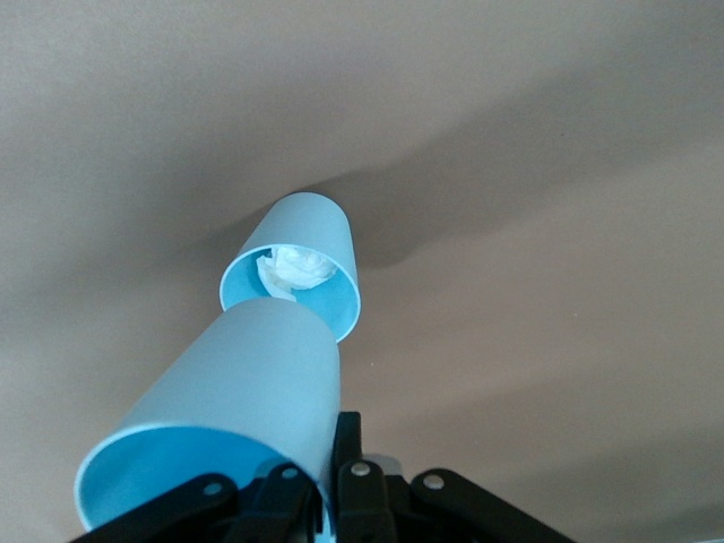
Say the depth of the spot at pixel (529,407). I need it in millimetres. 420 millimetres
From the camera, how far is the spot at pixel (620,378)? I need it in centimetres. 39.3 centimetres
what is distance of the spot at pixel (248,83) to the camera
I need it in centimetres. 25.2 centimetres
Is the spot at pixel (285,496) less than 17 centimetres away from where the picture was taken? yes
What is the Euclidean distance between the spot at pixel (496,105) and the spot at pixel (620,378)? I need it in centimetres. 28.2 centimetres
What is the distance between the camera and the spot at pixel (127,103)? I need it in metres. 0.260 metres
